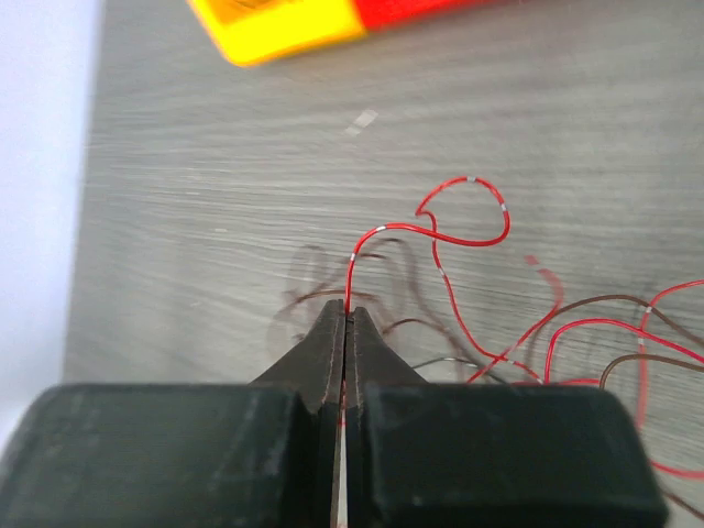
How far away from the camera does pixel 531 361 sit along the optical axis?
21.9 centimetres

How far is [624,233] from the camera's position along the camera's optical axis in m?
0.20

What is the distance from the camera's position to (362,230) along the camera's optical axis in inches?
11.09

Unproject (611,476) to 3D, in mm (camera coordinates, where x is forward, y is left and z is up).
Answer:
(30, -18, -15)

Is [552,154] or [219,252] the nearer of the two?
[552,154]

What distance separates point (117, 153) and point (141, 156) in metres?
0.05

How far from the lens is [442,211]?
9.83 inches

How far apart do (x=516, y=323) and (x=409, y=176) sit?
0.11 meters

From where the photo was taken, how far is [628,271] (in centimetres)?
19.6

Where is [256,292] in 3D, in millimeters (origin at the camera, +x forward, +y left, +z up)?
(337, 76, -22)

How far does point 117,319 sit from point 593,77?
18.72 inches

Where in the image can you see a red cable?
(477,180)

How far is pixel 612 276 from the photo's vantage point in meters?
0.20

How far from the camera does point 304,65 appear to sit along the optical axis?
31.7 centimetres

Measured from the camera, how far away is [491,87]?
0.772ft

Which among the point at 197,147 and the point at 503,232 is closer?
the point at 503,232

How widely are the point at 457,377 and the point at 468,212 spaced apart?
0.09m
